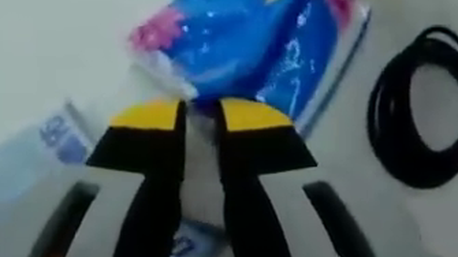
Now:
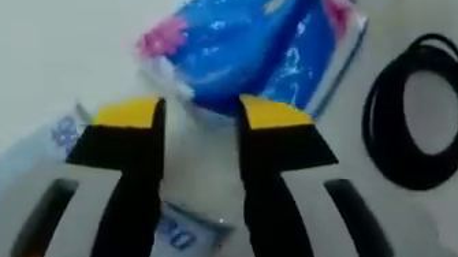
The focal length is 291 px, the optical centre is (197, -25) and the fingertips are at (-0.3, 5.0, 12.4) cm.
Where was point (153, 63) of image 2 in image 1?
[151, 58]
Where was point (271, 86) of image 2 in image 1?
[271, 82]
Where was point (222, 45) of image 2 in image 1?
[221, 38]
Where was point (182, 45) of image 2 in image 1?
[178, 38]
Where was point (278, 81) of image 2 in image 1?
[279, 76]
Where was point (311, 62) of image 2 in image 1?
[312, 55]
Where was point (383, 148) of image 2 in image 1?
[388, 144]
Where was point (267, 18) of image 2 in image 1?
[268, 8]
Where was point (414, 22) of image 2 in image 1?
[419, 14]
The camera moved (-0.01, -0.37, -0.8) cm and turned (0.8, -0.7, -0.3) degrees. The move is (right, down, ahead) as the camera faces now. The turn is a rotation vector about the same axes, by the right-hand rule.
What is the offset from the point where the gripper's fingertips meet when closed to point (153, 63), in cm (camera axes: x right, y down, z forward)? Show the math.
Same point in image 1: (151, 58)
Lens distortion: small
Without the rotation = (151, 58) rotated by (-0.8, 0.7, 0.3) degrees = (154, 62)
Disparity in x = 154 − 153 = 1 px, too small to triangulate
Estimated depth ≈ 15.0 cm
Right of the camera ≈ -2.3 cm
Down from the camera ≈ 4.7 cm
Offset = (right, down, depth) − fingertips = (-2.3, 4.7, 15.0) − (-0.3, 5.0, 12.4) = (-2.0, -0.3, 2.6) cm
If I closed now, would that point be between the fingertips? no
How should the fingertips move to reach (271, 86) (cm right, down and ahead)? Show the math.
Same point in image 1: (271, 82)
Lens distortion: too large to triangulate
Estimated depth ≈ 14.9 cm
Right of the camera ≈ 4.1 cm
Down from the camera ≈ 6.2 cm
Offset = (right, down, depth) − fingertips = (4.1, 6.2, 14.9) − (-0.3, 5.0, 12.4) = (4.4, 1.2, 2.5) cm
If I closed now, would that point be between the fingertips? no
